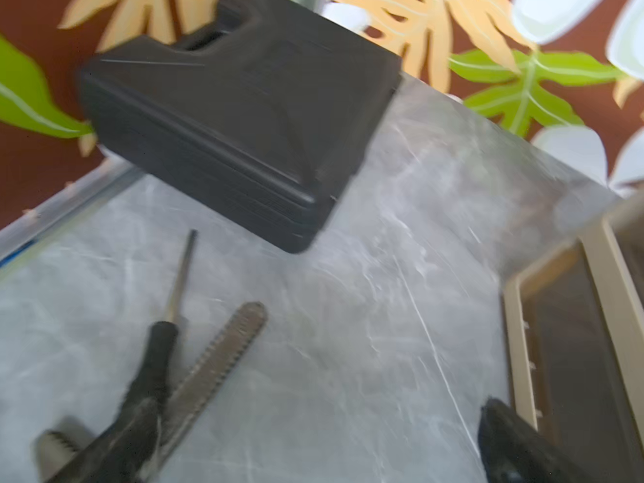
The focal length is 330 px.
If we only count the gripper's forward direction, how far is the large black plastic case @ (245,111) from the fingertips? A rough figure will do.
approx. 0.17 m
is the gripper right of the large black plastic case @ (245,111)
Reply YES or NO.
YES
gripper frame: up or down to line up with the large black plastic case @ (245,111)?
up
